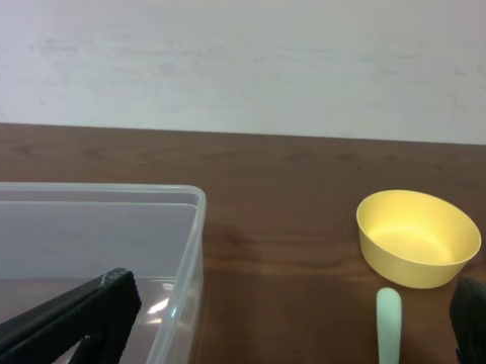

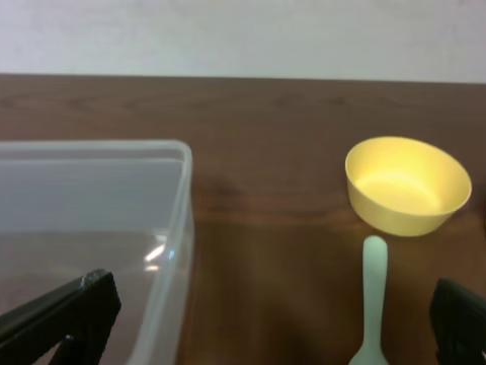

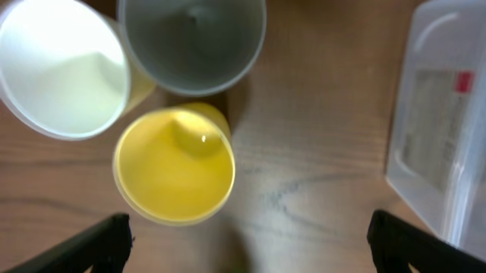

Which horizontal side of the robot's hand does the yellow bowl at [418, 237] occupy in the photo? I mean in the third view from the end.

right

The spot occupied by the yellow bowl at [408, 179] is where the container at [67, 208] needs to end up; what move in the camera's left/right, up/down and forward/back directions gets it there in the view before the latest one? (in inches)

right 13.7, up 1.1, forward 3.1

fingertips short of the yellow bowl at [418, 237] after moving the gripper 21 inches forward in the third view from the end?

Nope.

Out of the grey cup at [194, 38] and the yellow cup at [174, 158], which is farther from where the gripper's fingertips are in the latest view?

grey cup

